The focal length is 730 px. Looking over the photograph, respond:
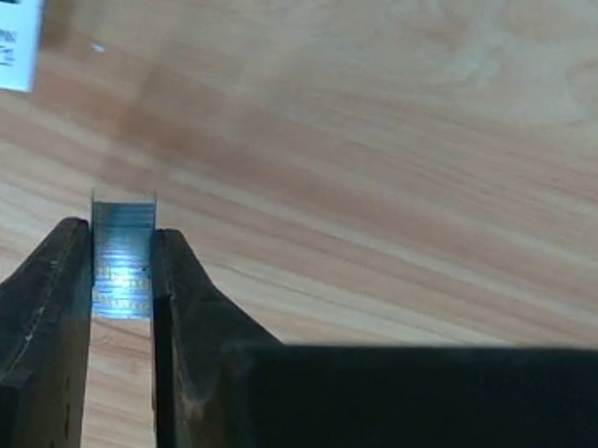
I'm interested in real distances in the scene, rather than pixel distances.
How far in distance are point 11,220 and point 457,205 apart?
0.346ft

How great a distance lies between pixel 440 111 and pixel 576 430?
0.137 m

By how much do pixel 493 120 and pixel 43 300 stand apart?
11.2 cm

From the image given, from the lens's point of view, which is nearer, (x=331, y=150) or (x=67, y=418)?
(x=67, y=418)

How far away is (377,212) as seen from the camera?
18.1 centimetres

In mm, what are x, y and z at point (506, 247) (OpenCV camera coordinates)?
(50, 5, 197)

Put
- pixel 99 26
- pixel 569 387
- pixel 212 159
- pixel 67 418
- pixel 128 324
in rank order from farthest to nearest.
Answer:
1. pixel 128 324
2. pixel 212 159
3. pixel 99 26
4. pixel 67 418
5. pixel 569 387

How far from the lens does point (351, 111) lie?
16.2cm

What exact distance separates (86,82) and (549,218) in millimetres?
117

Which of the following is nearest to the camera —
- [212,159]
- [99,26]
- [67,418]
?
[67,418]

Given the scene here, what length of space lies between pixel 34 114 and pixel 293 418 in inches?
5.06

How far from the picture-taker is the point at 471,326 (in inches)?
8.37

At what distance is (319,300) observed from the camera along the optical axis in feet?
0.642

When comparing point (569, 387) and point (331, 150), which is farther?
point (331, 150)

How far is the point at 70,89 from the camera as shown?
14.4 centimetres

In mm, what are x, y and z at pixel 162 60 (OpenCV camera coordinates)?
(-28, -33, 145)

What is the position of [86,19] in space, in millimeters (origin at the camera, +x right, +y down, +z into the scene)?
(-41, -40, 135)

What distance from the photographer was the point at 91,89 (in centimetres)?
14.5

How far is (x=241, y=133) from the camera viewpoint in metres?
0.160

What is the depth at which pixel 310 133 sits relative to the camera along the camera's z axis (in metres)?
0.163

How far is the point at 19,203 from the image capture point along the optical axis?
15.8cm
